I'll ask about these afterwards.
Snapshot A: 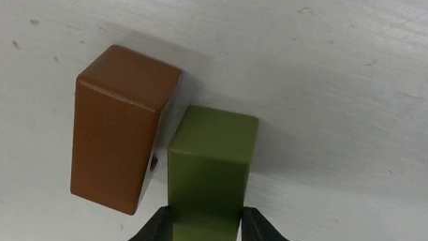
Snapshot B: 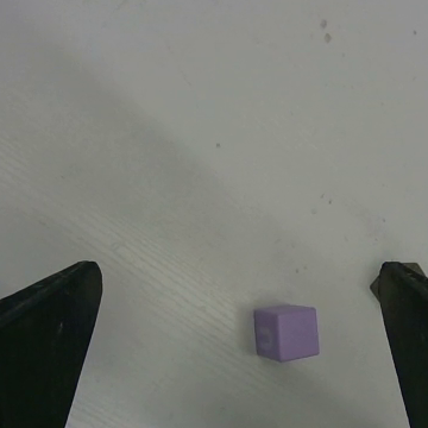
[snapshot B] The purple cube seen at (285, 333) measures 0.04 m across.
